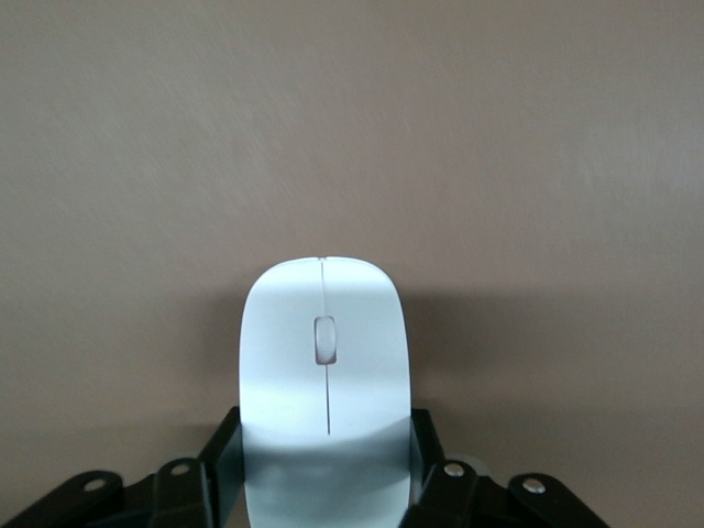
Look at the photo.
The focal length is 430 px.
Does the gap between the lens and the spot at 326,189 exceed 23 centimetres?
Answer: No
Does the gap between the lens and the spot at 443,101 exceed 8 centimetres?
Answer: Yes
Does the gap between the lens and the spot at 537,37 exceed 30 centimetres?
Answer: No
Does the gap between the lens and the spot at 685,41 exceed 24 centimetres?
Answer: No
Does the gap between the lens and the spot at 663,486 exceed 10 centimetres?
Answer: Yes
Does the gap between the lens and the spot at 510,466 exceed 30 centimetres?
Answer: No
